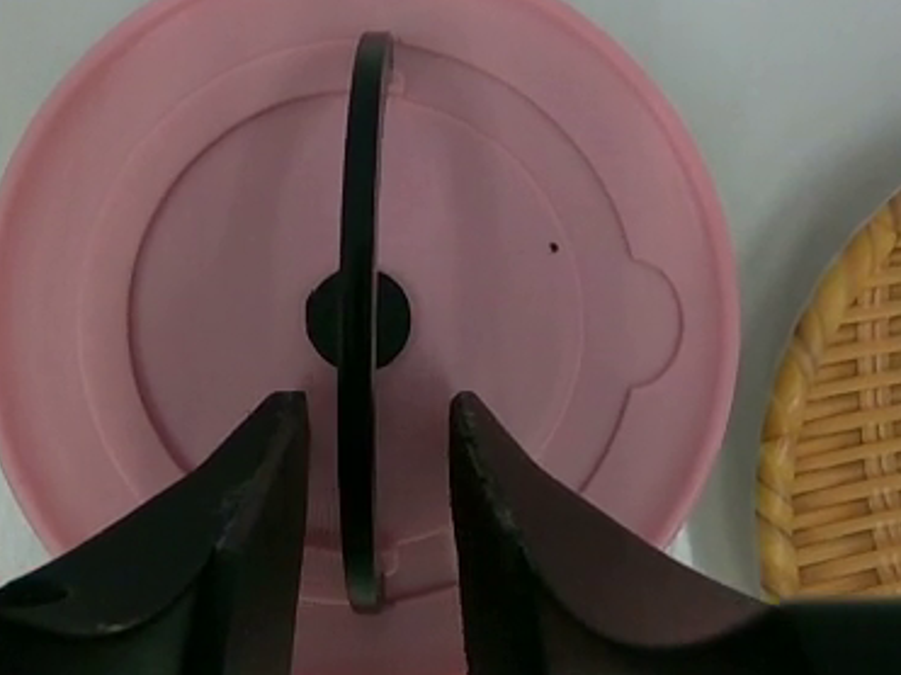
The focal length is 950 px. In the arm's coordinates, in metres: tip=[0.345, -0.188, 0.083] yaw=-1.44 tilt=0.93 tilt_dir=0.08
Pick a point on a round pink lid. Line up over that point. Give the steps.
Round pink lid: at (166, 219)
Spot straight below the gripper: (370, 417)
Offset right in the image ≈ -0.037 m
Offset up in the image ≈ 0.035 m
Image right, in the arm's axes = (cos(yaw), sin(yaw)) = (cos(-1.44), sin(-1.44)) = (0.130, -0.991)
Image up, in the arm's axes = (-sin(yaw), cos(yaw)) = (0.991, 0.130)
Move = offset right * image right + offset up * image up = -0.037 * (0.130, -0.991) + 0.035 * (0.991, 0.130) = (0.030, 0.041) m
New position = tip + move = (0.345, -0.188) + (0.030, 0.041) = (0.375, -0.147) m
Distance to move = sqrt(0.030^2 + 0.041^2) = 0.051 m
Lined up before the move (within 0.02 m)? 0.051 >= 0.02, so no
